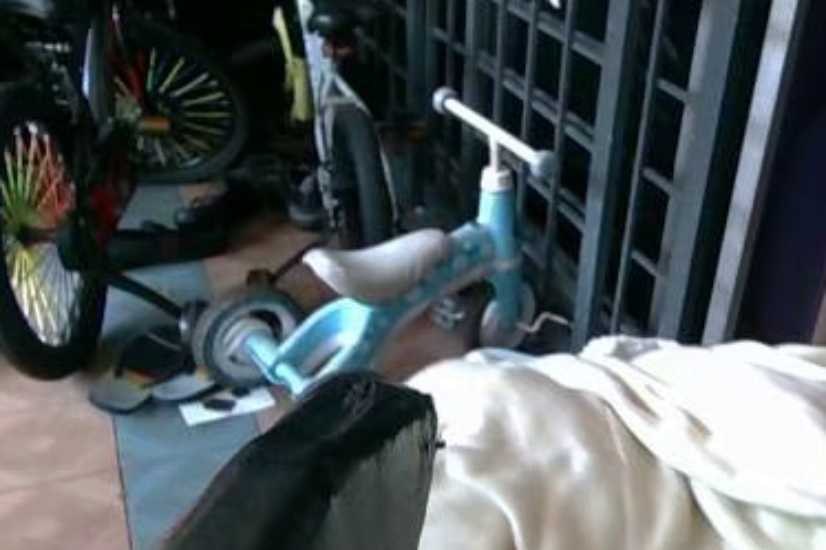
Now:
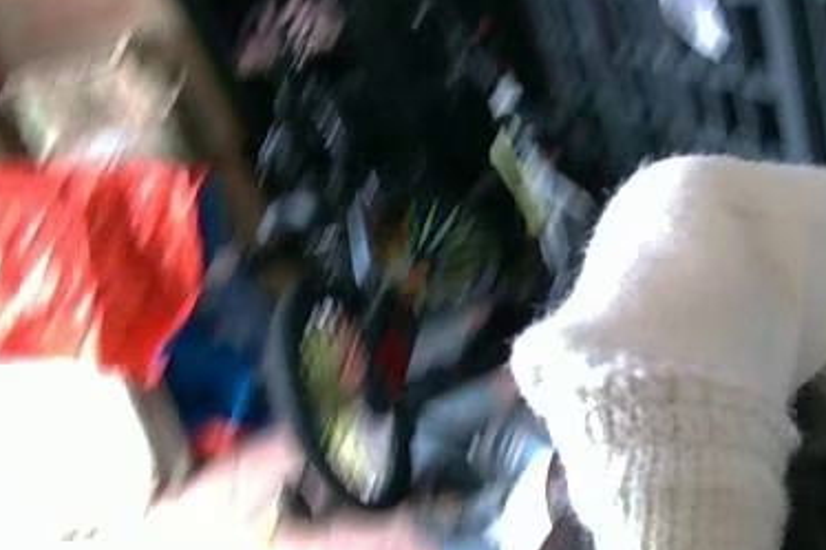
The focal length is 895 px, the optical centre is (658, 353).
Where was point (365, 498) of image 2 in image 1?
[33, 344]
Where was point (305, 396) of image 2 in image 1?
out of view
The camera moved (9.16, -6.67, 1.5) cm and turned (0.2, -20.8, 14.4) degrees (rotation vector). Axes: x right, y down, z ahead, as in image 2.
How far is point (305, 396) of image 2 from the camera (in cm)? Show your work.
Same point in image 1: out of view, so can't triangulate
Estimated depth ≈ 103.8 cm
